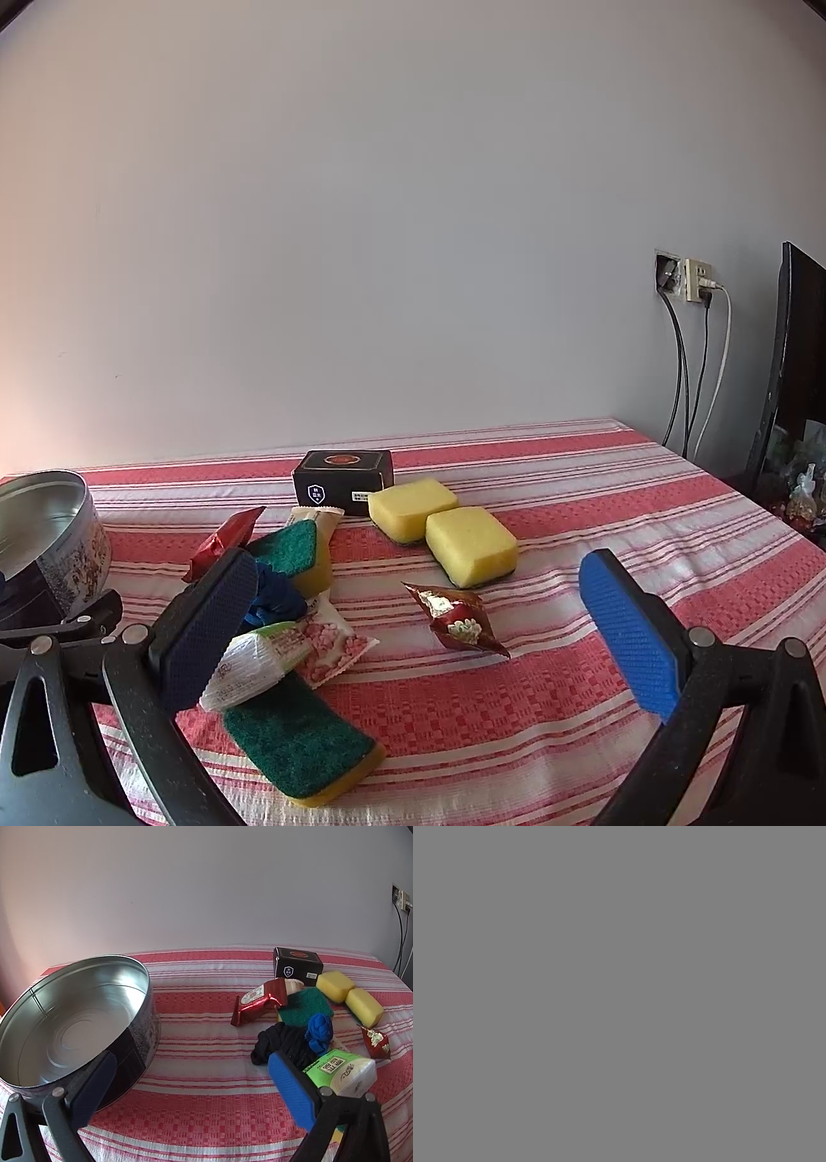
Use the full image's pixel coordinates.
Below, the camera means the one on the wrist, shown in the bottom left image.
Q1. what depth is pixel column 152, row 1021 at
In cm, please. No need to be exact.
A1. Approx. 19 cm

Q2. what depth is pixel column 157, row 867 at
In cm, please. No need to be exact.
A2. Approx. 33 cm

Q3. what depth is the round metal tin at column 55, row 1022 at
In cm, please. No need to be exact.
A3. Approx. 24 cm

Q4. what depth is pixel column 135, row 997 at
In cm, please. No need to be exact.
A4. Approx. 28 cm

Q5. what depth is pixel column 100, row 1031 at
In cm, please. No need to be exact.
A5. Approx. 23 cm

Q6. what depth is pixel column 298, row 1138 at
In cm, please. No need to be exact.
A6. Approx. 11 cm

